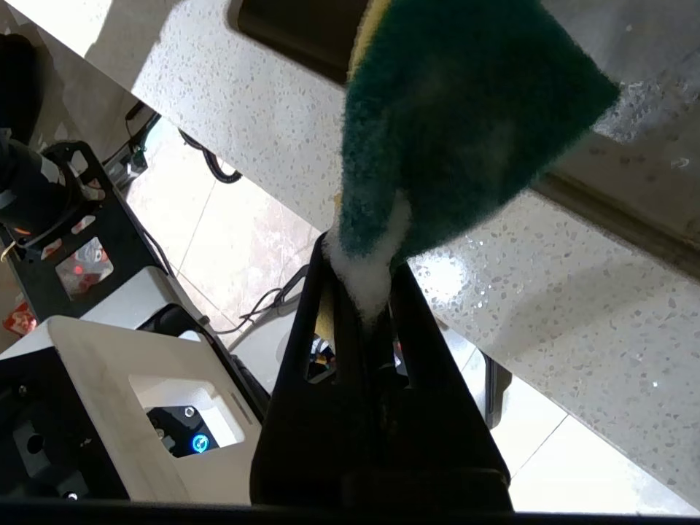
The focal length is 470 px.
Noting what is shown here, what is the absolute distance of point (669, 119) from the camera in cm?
43.6

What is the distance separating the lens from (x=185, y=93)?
16.48 inches

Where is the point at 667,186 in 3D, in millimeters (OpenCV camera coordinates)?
(284, -68, 443)

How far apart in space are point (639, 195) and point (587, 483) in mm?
898

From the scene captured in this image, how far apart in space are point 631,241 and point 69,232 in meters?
0.547

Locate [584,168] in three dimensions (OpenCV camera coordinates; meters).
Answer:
(0.228, -0.092, 0.477)

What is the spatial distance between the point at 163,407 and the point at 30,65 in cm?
217.4

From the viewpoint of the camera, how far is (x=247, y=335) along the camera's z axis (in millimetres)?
1220

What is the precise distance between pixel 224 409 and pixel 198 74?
1.002 feet

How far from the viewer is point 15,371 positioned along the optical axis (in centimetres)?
21.9

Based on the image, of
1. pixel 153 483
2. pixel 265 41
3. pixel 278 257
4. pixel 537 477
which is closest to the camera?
pixel 153 483

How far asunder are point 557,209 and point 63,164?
0.530 metres

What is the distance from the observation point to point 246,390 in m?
0.487

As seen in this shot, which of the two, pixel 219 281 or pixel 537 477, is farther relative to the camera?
pixel 219 281

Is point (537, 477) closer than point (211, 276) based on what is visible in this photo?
Yes

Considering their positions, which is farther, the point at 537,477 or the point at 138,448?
the point at 537,477

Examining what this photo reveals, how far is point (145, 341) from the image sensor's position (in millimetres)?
346

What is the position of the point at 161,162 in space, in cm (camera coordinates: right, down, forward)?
(-69.5, -36.6, 167.2)

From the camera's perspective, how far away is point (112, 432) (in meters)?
0.232

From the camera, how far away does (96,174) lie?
0.546 metres

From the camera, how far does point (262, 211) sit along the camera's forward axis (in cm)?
146.9

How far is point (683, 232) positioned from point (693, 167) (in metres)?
0.058

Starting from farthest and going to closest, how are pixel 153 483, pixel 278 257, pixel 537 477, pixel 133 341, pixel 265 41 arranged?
pixel 278 257 > pixel 537 477 > pixel 265 41 > pixel 133 341 > pixel 153 483
